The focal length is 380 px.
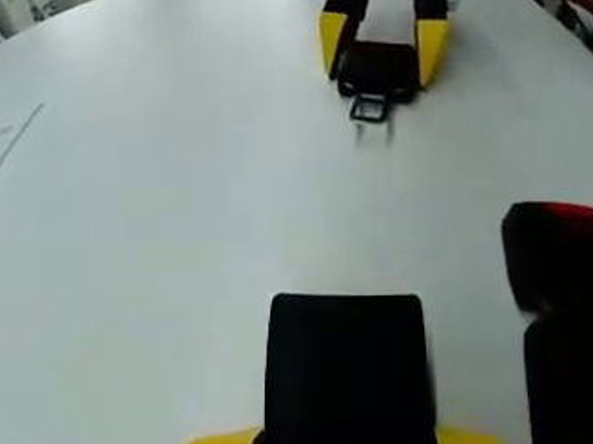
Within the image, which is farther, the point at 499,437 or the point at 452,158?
the point at 452,158

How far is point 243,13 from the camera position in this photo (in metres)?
0.37

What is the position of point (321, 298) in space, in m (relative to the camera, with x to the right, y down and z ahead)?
(0.008, 0.024, 0.118)

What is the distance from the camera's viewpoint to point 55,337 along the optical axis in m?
0.16

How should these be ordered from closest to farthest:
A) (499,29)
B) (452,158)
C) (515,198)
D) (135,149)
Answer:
(515,198) < (452,158) < (135,149) < (499,29)

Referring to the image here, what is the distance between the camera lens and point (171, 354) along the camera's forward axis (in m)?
0.15

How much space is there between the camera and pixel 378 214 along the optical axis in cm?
17.9

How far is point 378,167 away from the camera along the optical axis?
0.20 metres

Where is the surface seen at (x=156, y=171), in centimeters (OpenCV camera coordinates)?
(-8.4, -3.1, 21.8)

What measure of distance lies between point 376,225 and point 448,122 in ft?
0.32

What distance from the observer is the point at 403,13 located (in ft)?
1.11

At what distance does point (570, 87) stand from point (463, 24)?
0.13m

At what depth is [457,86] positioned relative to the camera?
244 millimetres

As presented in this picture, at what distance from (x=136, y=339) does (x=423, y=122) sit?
19.7 centimetres

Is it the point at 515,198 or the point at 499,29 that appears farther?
the point at 499,29

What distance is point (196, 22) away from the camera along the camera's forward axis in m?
0.38

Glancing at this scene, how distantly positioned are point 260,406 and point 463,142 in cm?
17.8

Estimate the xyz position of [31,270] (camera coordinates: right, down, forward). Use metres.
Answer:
(-0.156, 0.025, 0.184)

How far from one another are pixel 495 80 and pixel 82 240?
0.30 metres

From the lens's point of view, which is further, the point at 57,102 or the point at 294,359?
the point at 57,102

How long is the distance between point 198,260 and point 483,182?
0.15 metres

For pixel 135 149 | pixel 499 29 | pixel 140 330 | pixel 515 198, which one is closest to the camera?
pixel 140 330

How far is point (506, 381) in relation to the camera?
0.397 ft
